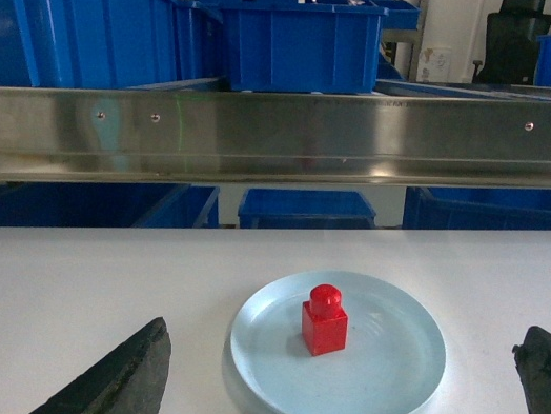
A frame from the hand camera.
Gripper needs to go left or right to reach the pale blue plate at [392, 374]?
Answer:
The pale blue plate at [392, 374]? right.
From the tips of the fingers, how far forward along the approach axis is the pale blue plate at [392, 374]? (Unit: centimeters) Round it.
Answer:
Estimated 17 centimeters.
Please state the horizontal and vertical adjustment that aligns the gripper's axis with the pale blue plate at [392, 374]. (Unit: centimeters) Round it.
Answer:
It's 6 centimeters right and 20 centimeters down in the gripper's frame.
